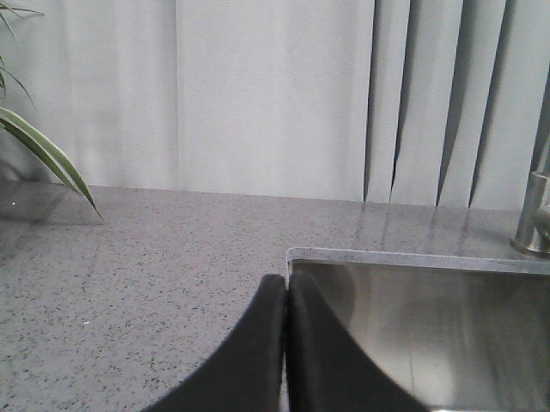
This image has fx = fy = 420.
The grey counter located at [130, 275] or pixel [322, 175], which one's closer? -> the grey counter located at [130, 275]
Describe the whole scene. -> A speckled grey countertop stretches back to a white hanging curtain or blinds, with long green leaves reaching in at the left. A stainless steel sink is set into the counter on the right, with a rounded metal object at the right edge. A dark, blurry shape pokes up from the bottom of the view.
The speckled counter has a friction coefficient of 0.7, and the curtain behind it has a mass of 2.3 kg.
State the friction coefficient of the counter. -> The counter's friction coefficient is 0.7.
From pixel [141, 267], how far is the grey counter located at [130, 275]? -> 0.017 m
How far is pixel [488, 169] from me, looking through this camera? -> 0.631 m
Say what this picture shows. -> A speckled grey counter with a steel sink set into it, in front of a white curtain or set of blinds.
